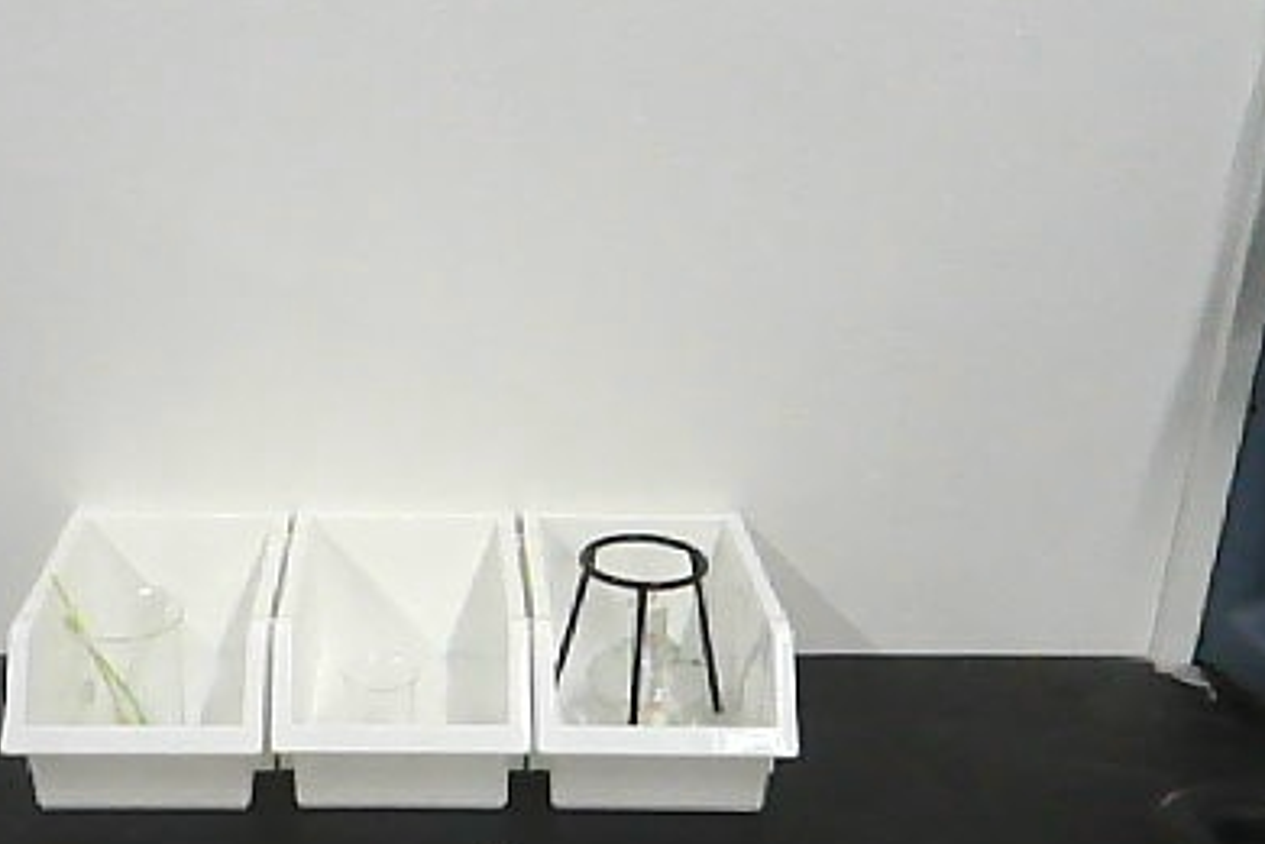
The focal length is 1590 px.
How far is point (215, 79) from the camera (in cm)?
99.3
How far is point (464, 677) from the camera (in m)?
1.131
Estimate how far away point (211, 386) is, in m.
1.072
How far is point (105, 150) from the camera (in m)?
1.012
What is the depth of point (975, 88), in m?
0.999
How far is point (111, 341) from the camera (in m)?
1.060
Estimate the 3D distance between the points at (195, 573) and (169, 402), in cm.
12.1
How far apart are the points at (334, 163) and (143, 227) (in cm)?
13.1
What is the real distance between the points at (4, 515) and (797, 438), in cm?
54.8
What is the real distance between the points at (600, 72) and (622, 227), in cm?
9.7
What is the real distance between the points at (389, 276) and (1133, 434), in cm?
52.2
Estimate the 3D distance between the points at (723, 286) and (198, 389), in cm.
35.4
